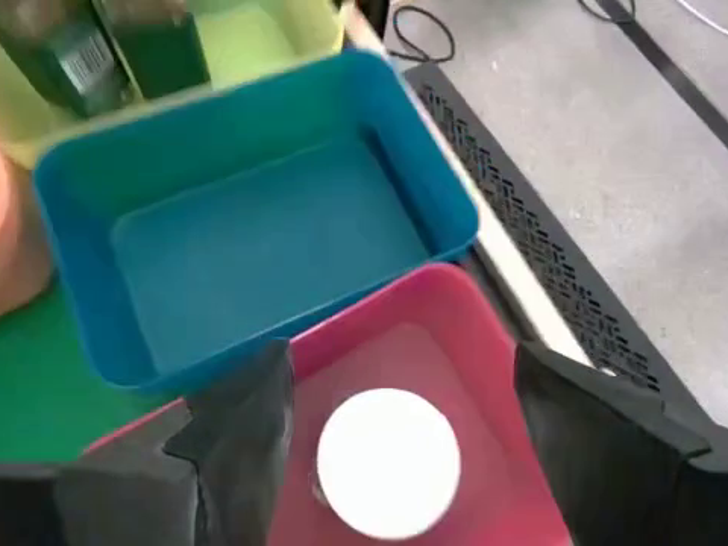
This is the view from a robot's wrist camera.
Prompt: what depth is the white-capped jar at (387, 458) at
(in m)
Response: about 0.162m

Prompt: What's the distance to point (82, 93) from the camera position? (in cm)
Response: about 27.9cm

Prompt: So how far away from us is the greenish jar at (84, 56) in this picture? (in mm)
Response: about 266mm

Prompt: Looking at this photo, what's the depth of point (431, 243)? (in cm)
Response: about 30.4cm

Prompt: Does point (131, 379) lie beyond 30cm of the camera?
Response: no

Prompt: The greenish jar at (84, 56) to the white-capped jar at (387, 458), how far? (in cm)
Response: about 26.4cm

